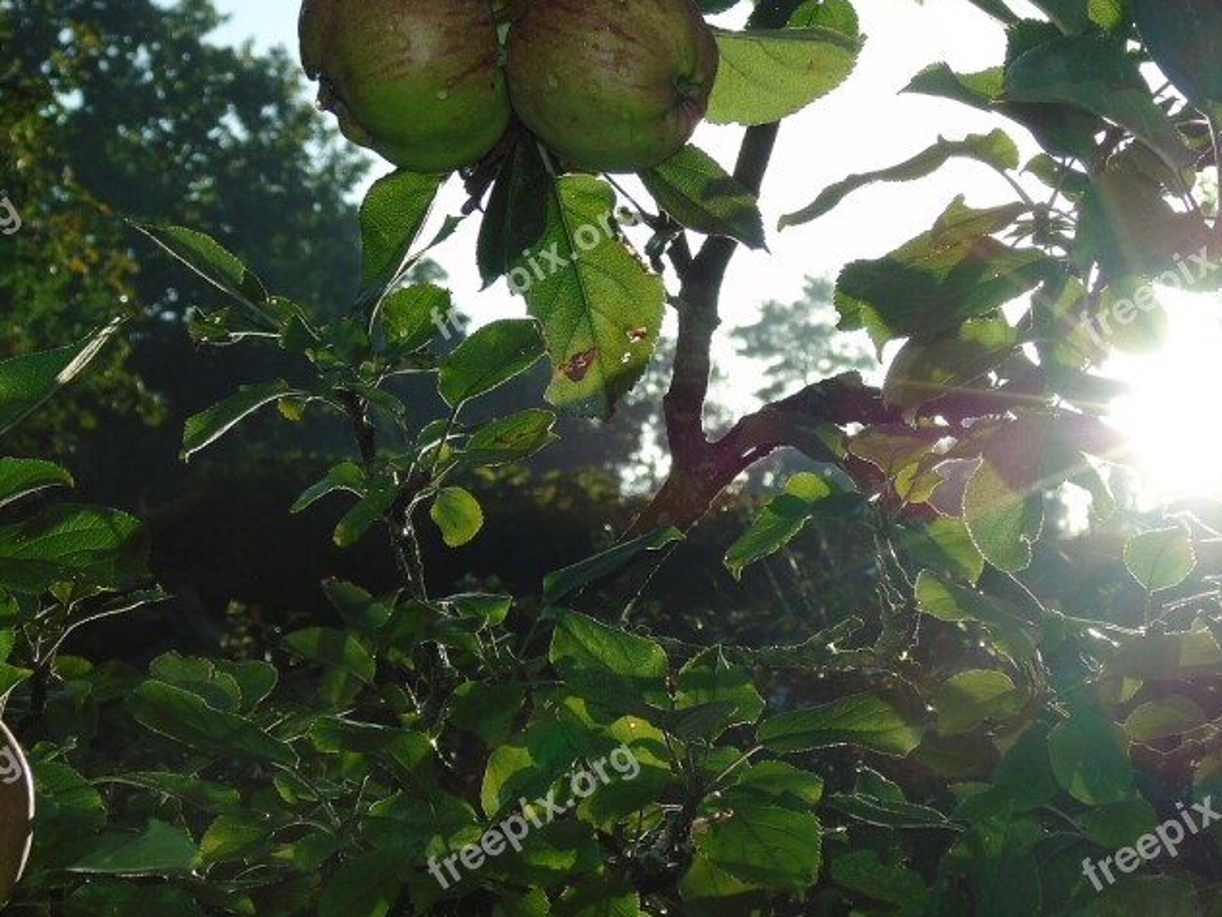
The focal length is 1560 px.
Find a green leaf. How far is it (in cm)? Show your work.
Position in the image: (588, 298)
Opposite edges: (573, 177), (606, 416)
Size in pixels = sqrt((606 - 573)**2 + (416 - 177)**2) = 241 px
True size ~ 7.8 cm
Depth = focal length * true size / size in pixels = 1560 * 7.8 / 241 = 50.5 cm
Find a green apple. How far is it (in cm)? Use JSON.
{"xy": [407, 51], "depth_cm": 43.2}
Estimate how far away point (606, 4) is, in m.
0.438
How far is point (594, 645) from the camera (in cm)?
55.4
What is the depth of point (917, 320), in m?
0.557
